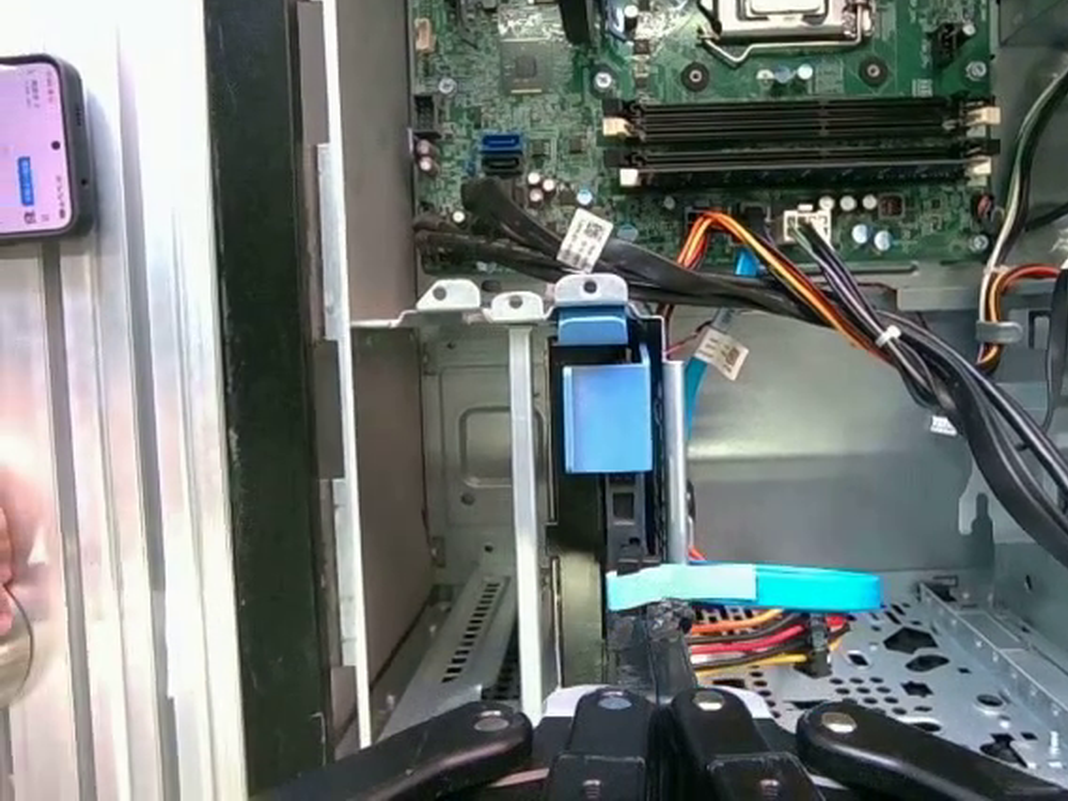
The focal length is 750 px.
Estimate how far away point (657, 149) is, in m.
0.312
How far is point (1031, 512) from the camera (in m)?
0.216
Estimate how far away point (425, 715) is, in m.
0.211
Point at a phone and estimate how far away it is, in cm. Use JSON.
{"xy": [34, 147], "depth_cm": 32.3}
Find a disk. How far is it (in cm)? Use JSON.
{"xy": [610, 410], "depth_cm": 18.1}
